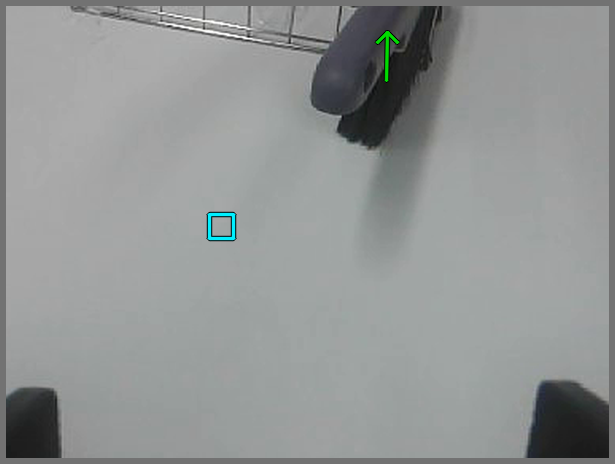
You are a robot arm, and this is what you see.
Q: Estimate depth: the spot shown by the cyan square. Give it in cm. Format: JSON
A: {"value_cm": 50.2}
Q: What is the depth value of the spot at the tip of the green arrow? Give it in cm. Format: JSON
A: {"value_cm": 44.2}
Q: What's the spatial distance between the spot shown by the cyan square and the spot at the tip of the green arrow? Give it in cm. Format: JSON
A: {"value_cm": 15.7}
